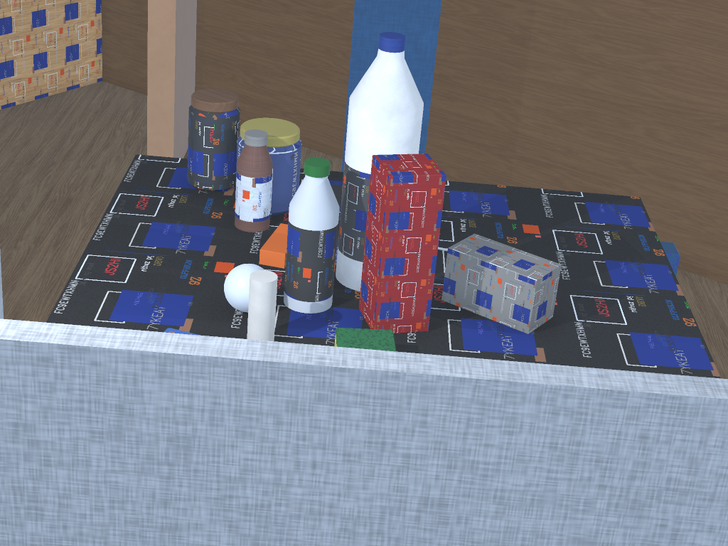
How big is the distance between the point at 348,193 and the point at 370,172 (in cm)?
4.6

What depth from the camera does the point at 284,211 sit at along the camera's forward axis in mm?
1737

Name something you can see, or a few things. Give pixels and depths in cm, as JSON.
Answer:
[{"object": "jar", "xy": [212, 139], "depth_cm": 175.3}]

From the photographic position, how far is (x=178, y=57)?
4168 mm

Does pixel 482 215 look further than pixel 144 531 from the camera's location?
Yes

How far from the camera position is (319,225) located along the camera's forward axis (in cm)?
144.0

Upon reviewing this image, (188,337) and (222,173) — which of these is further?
(222,173)

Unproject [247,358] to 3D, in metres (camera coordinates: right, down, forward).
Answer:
(-0.057, 0.042, 0.612)

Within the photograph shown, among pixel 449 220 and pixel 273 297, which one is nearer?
pixel 273 297

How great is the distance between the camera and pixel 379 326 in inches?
57.06

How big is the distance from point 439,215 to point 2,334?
2.751 feet

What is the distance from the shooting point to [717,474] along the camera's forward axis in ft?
2.077

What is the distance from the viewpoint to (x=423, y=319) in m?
1.462

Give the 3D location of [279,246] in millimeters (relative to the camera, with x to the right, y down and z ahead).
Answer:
(-108, -34, 1600)

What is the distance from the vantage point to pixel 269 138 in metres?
1.685

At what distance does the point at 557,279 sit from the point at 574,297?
93mm

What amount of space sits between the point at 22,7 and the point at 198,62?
0.683m

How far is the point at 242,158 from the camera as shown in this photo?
1648 millimetres
